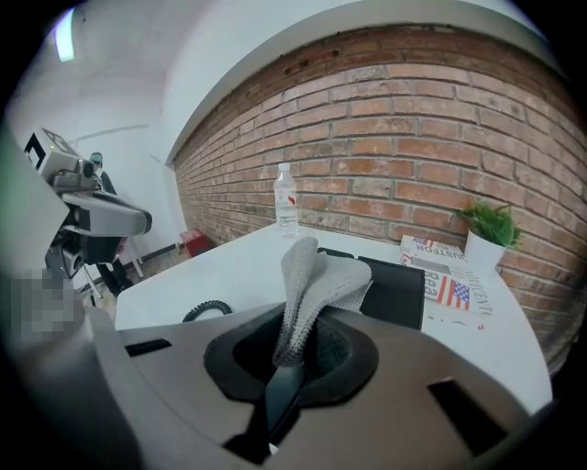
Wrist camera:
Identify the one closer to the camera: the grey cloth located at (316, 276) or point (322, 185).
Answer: The grey cloth located at (316, 276).
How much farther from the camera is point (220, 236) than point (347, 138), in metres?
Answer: 0.776 meters.
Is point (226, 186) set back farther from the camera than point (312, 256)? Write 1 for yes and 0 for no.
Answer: 1
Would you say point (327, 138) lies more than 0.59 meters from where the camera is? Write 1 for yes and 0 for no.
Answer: 0
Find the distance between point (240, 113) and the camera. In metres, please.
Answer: 0.553 meters.
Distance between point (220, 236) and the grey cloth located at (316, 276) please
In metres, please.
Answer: 1.216 meters.
